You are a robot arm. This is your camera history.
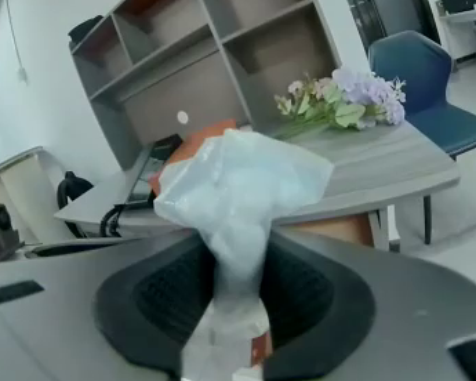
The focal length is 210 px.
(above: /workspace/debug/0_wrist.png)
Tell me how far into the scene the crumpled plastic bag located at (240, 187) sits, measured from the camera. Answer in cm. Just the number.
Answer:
9.3
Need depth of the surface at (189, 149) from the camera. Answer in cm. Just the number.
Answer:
44.5
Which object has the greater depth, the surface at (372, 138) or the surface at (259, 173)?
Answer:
surface at (372, 138)
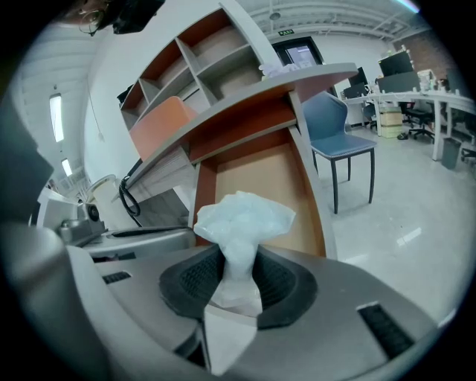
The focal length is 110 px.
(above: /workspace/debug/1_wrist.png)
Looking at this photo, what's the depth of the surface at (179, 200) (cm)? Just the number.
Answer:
86.5
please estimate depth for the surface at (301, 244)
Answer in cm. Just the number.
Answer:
13.8
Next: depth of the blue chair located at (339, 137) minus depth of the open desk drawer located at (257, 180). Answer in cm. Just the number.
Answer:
43.3
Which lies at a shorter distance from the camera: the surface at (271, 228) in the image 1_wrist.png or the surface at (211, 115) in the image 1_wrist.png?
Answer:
surface at (271, 228) in the image 1_wrist.png
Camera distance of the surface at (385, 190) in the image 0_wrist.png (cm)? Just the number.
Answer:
20.5
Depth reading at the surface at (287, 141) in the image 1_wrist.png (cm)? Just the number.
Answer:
19.9
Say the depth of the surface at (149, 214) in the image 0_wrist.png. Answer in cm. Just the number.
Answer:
39.5
